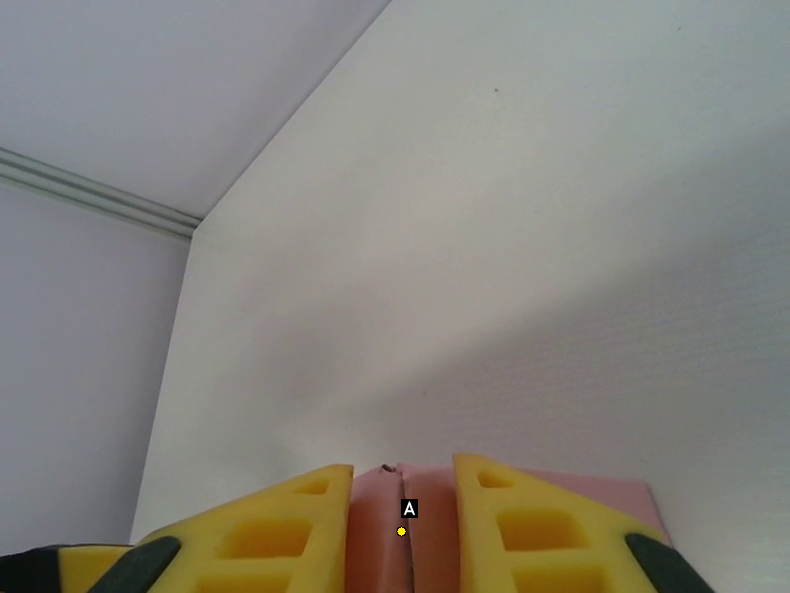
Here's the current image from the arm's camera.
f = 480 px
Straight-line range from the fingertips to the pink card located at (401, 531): 0.017 metres.
